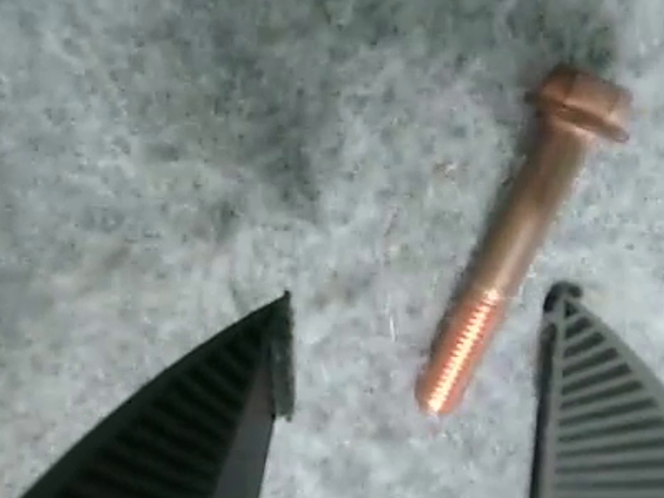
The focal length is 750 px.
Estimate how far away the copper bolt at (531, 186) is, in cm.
14.9
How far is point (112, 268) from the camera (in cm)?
13.5
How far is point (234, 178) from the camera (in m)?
0.136
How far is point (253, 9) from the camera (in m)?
0.129
